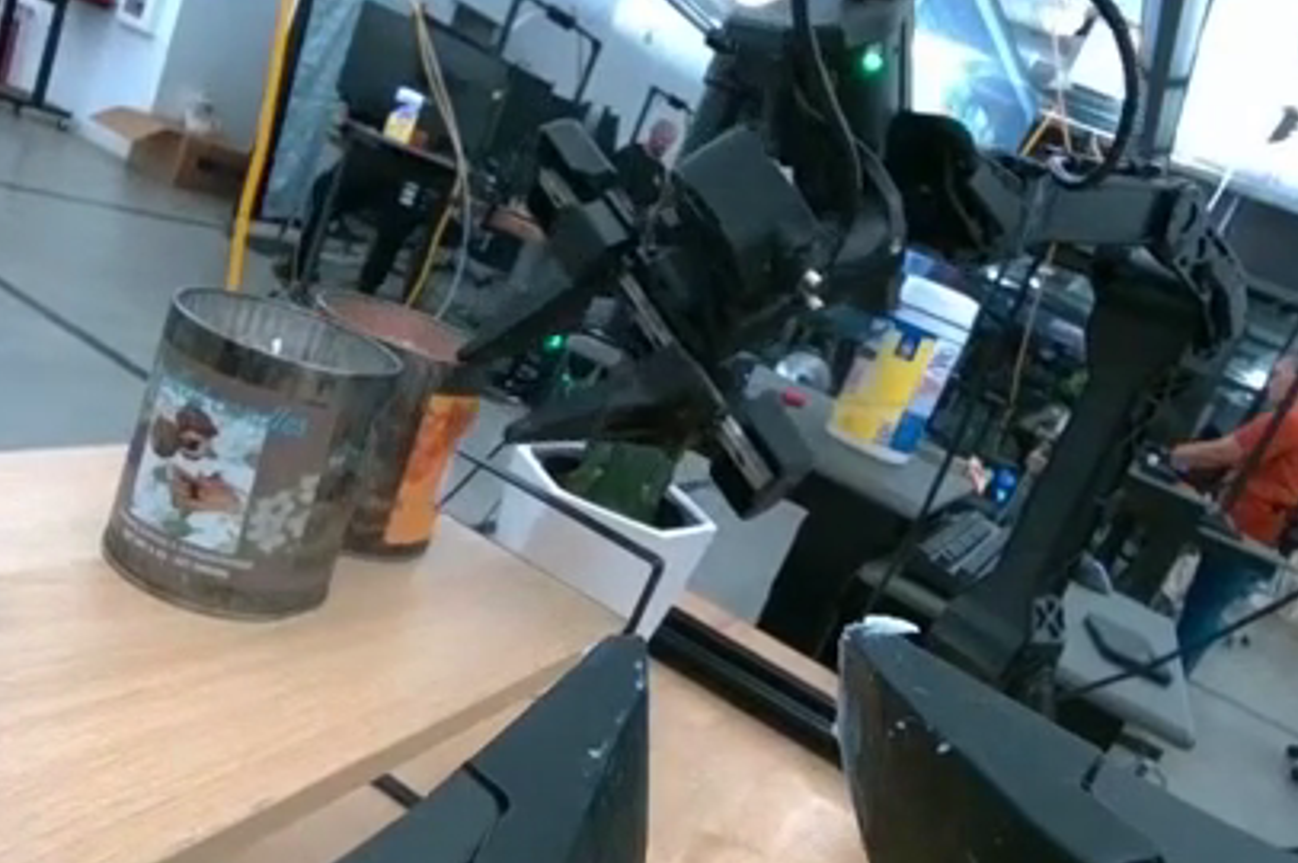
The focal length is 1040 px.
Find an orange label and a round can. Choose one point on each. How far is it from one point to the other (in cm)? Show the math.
Orange label: at (452, 410), depth ≈ 41.4 cm
Round can: at (266, 394), depth ≈ 31.1 cm
Gap across the image ≈ 3.7 cm
Depth gap = 41.4 − 31.1 = 10.3 cm
Distance = √(gap across the image² + depth gap²) = √(3.7² + 10.3²) = 10.9 cm
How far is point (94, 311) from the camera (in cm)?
352.4
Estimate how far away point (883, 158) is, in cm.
44.6
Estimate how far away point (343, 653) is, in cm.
34.4
